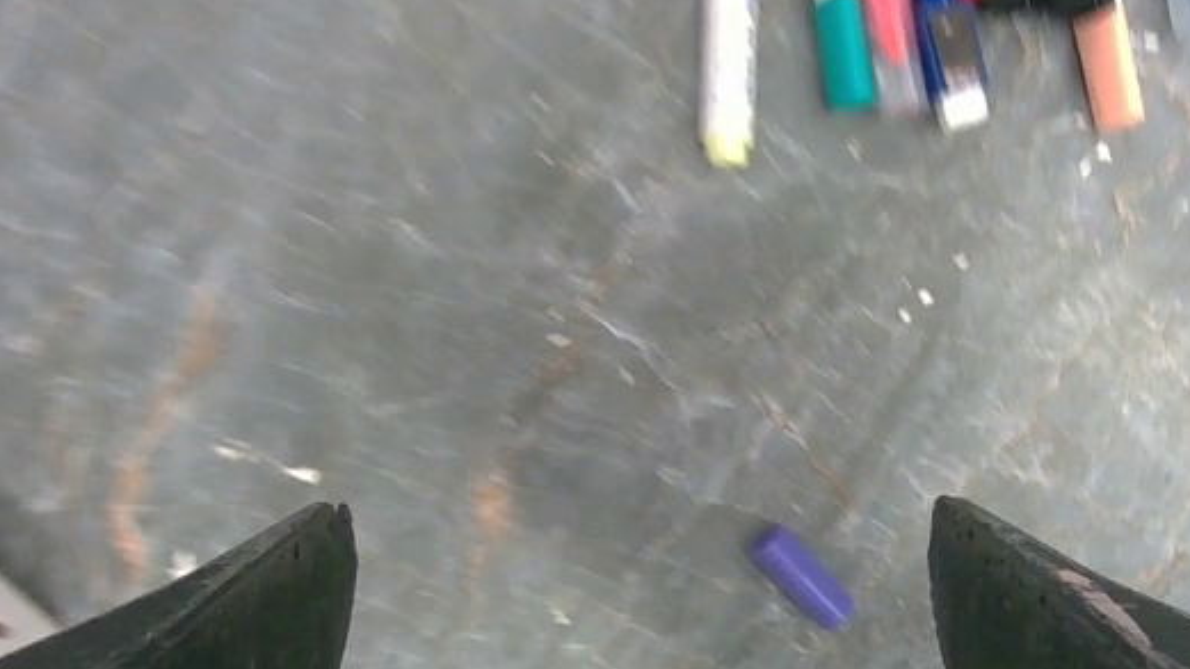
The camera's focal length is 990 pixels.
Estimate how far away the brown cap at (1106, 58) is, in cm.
25.8
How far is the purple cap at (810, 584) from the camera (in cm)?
27.5
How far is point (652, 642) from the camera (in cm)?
28.4
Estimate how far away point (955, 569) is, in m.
0.134
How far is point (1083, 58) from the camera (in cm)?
25.9
